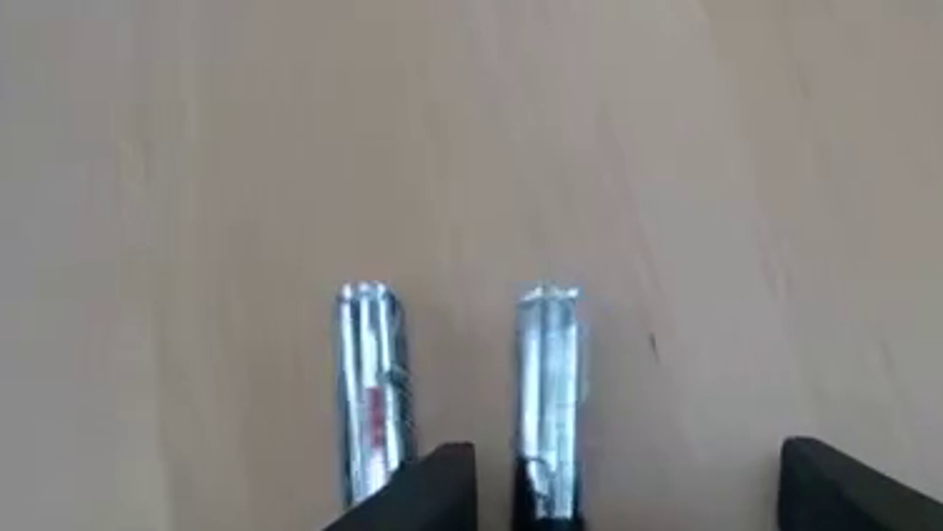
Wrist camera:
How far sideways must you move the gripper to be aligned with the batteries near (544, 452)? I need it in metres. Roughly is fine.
From here, 0.01 m to the left.
